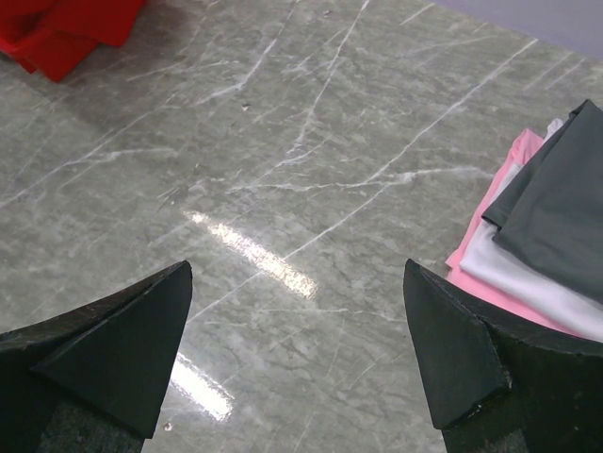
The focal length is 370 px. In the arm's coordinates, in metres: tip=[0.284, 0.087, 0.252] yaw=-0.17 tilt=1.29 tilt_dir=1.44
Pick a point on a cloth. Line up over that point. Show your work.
Cloth: pixel (547, 216)
Where the gripper would land: (334, 340)
Offset right in the picture ≈ 0.200 m
Offset up in the picture ≈ 0.100 m
Picture right, in the arm's axes = (cos(yaw), sin(yaw)) = (cos(-0.17), sin(-0.17)) = (0.986, -0.169)
Picture up, in the arm's axes = (-sin(yaw), cos(yaw)) = (0.169, 0.986)
Move = offset right · picture right + offset up · picture up = 0.200 · (0.986, -0.169) + 0.100 · (0.169, 0.986) = (0.214, 0.065) m
Target = tip + move = (0.284, 0.087) + (0.214, 0.065) = (0.498, 0.152) m
Length of the move = √(0.214² + 0.065²) = 0.224 m
Lined up already (within 0.02 m)? 0.224 ≥ 0.02, so no
